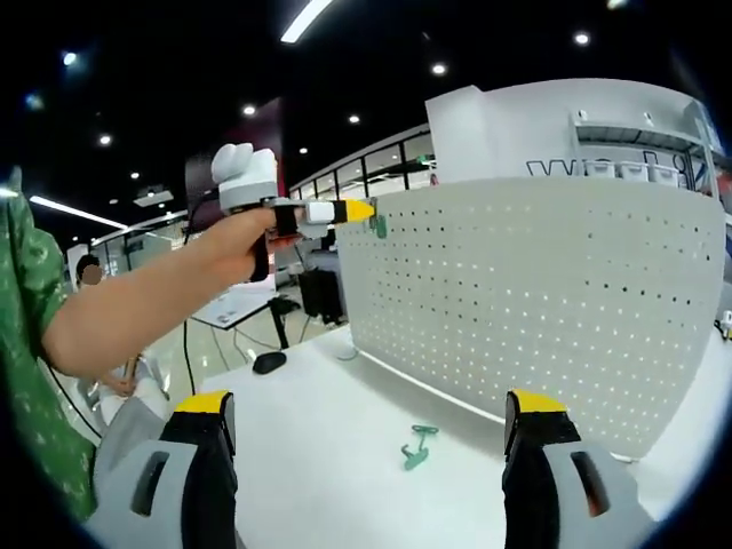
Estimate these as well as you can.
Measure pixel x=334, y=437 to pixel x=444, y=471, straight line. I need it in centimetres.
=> Around 18.9 cm.
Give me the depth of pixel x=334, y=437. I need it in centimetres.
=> Around 34.6 cm.
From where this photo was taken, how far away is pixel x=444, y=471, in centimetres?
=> Around 25.3 cm.
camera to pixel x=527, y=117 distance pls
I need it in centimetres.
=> Around 168.8 cm.
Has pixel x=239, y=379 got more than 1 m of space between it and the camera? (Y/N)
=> N.
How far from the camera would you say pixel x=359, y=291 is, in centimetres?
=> Around 53.8 cm.
